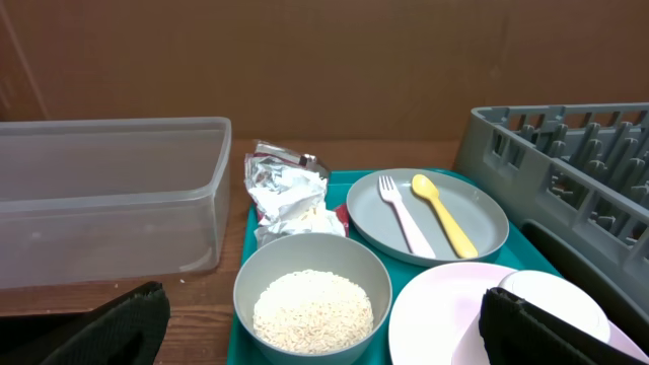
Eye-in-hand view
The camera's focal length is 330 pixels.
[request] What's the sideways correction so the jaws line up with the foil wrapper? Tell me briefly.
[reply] 5 cm left to line up with the foil wrapper.
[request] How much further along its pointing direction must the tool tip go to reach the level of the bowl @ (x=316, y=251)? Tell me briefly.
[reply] 17 cm.
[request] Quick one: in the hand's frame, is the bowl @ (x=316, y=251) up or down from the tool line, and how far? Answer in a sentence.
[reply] In the gripper frame, the vertical correction needed to align with the bowl @ (x=316, y=251) is 12 cm down.
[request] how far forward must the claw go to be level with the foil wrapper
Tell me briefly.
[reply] About 27 cm along the axis.
